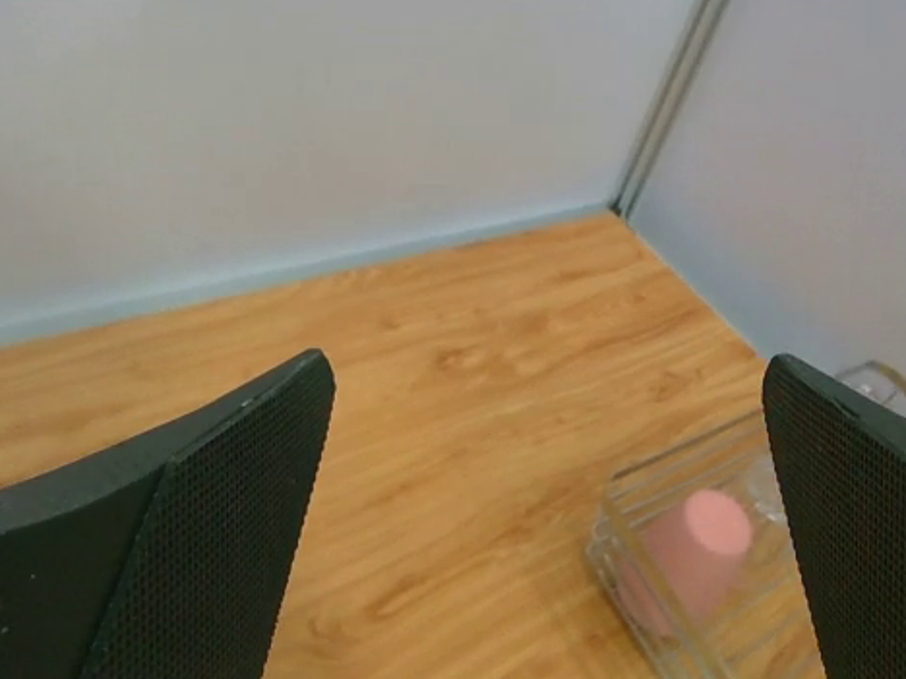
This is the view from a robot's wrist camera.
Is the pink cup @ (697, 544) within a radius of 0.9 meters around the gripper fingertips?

Yes

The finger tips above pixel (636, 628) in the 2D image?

Yes

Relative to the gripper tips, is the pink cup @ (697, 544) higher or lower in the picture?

Lower

